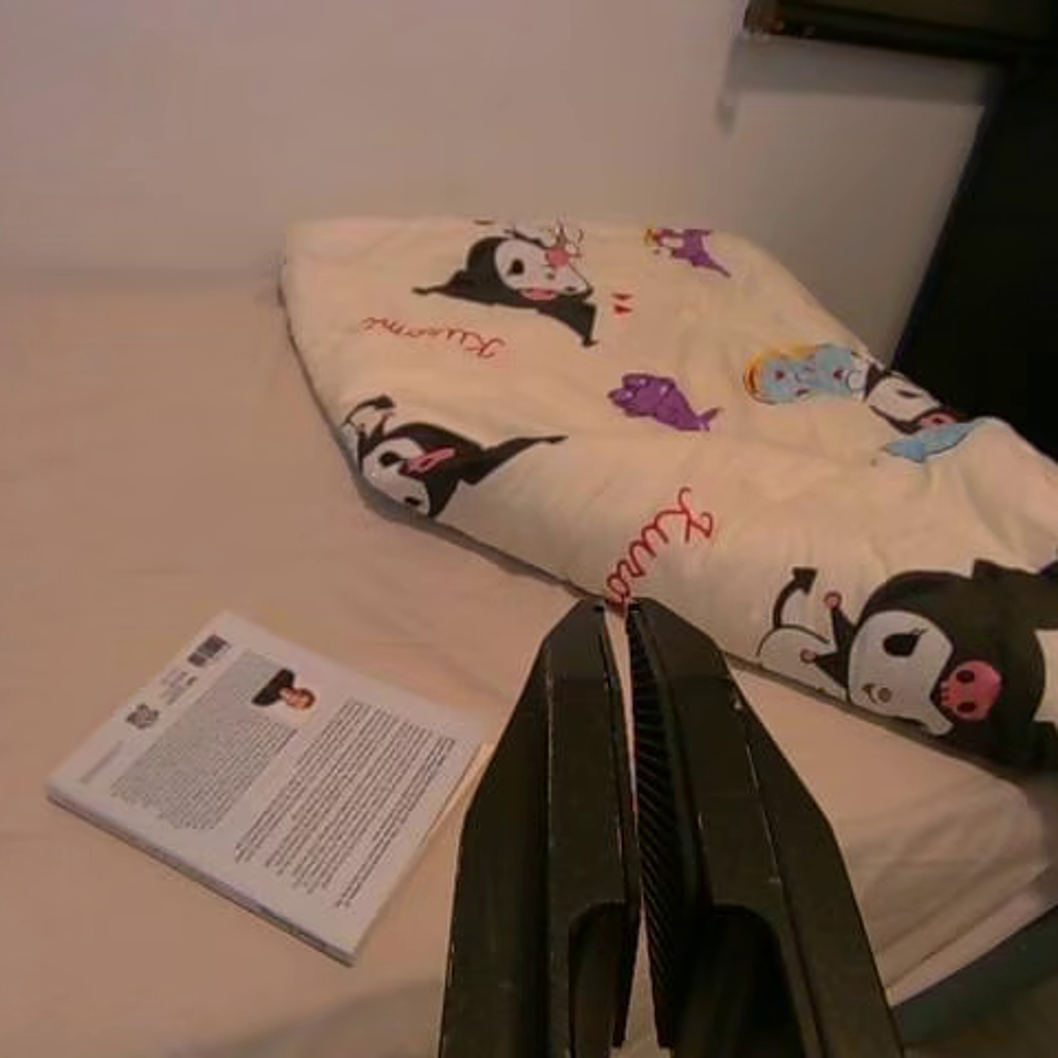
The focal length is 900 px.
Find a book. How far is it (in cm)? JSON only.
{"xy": [292, 781], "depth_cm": 49.7}
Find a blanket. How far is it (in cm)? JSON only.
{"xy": [629, 406], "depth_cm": 86.5}
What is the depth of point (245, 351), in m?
0.932
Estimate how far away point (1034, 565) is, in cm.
62.9
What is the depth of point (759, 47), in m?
1.175
